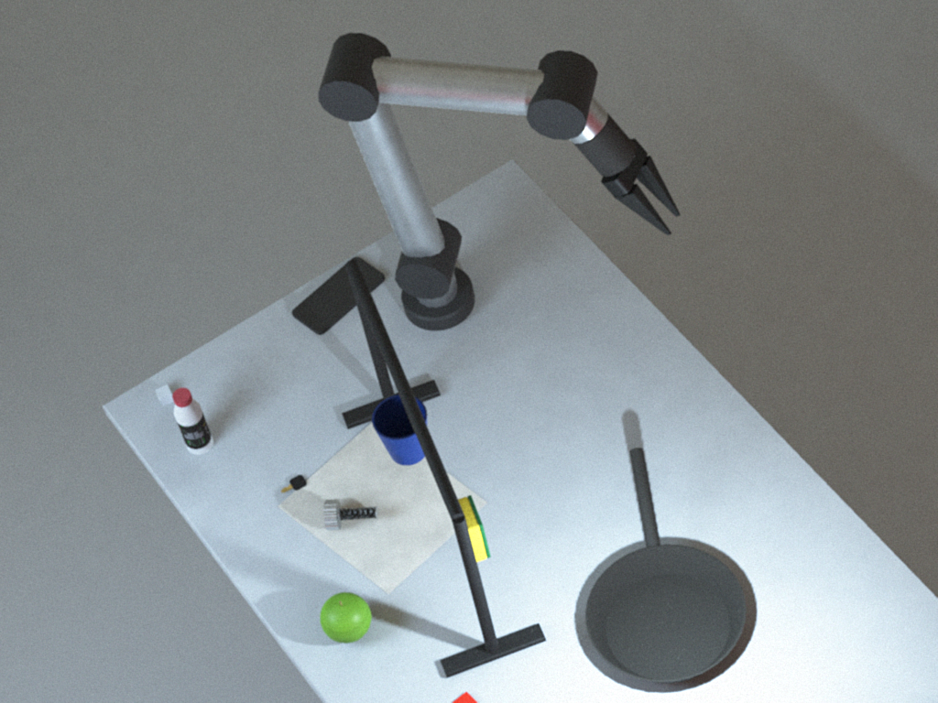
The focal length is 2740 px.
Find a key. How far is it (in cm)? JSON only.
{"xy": [296, 483], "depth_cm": 437.1}
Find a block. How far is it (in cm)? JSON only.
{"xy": [164, 394], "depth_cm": 449.7}
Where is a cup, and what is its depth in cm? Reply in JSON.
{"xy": [398, 430], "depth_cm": 405.8}
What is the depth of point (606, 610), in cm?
414.0
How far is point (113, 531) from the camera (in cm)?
524.7
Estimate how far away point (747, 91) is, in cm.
569.4
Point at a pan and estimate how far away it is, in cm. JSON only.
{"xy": [664, 604], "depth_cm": 413.8}
